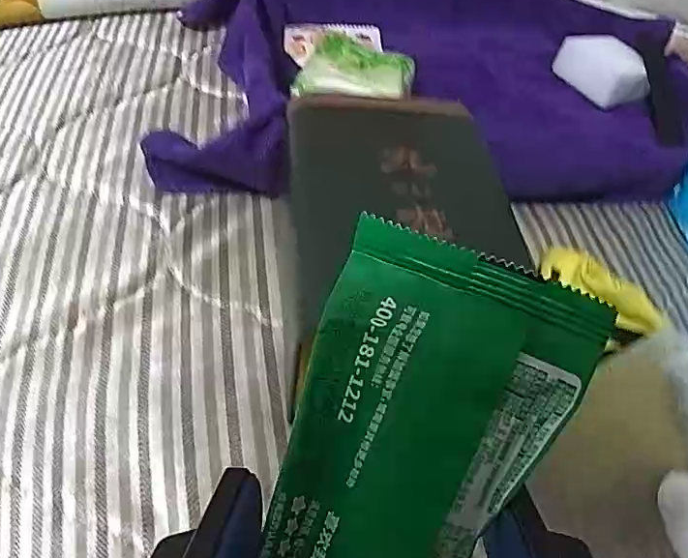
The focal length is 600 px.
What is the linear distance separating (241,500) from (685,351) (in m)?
0.162

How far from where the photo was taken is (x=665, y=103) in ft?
1.203

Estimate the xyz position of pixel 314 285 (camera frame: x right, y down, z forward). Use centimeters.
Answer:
(-0.8, 0.2, 16.8)

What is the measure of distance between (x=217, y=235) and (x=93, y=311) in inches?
2.55

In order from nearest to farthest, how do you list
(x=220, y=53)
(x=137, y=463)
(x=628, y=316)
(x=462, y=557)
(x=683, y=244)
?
1. (x=462, y=557)
2. (x=137, y=463)
3. (x=628, y=316)
4. (x=683, y=244)
5. (x=220, y=53)

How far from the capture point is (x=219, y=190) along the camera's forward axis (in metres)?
0.274

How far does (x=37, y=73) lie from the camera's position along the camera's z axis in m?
0.334

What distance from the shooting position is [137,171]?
11.12 inches

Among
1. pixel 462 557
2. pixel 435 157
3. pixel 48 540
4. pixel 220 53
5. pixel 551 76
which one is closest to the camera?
pixel 462 557

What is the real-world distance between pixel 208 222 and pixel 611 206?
22.2cm

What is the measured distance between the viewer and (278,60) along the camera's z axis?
1.052ft

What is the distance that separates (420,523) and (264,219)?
190 millimetres

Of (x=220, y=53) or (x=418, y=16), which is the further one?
(x=418, y=16)

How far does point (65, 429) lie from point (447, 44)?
354 mm

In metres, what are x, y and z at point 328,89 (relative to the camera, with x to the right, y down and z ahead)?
(-0.008, -0.096, 0.290)

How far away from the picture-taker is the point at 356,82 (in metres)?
0.299

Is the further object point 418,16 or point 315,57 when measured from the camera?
point 418,16

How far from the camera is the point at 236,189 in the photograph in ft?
0.899

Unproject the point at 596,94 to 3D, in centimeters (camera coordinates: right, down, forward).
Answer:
(17.2, -13.1, 37.2)

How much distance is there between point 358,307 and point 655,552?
6.56 inches

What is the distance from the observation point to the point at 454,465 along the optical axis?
10.4 centimetres

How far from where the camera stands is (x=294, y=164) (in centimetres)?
20.6
